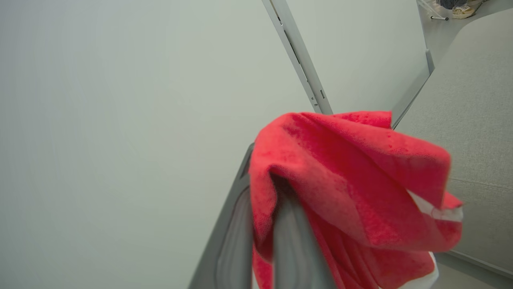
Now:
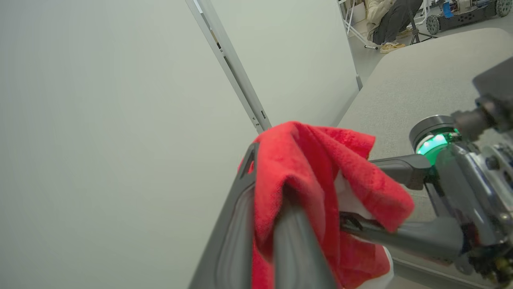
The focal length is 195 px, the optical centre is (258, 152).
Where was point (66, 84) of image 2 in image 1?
[137, 60]
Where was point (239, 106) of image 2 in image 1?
[297, 85]
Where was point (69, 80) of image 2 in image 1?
[140, 56]
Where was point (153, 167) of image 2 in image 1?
[213, 146]
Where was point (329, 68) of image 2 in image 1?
[396, 41]
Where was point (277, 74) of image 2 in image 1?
[339, 48]
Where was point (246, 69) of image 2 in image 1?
[306, 44]
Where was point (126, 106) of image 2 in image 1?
[190, 84]
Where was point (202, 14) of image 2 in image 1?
out of view
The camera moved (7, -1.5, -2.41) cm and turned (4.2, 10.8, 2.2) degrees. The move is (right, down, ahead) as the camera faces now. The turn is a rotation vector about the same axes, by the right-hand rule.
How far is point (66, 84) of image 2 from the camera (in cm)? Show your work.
Same point in image 1: (137, 60)
Lens distortion: too large to triangulate
Depth by eye ≈ 40.8 cm
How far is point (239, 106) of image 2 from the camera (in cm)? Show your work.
Same point in image 1: (297, 85)
Lens distortion: small
Without the rotation = (297, 85) rotated by (-4.2, -10.8, -2.2) degrees = (257, 101)
Disparity in x = 257 − 239 = 18 px
Pixels from centre = 257 − 258 = -1 px
Depth = (focal length × move right − pixels from centre × move ahead) ÷ disparity = (195 × 7 − (-1) × (-2.41)) ÷ 18 = (1365 − 2.41) ÷ 18 = 1362.59 ÷ 18 = 75.7 cm
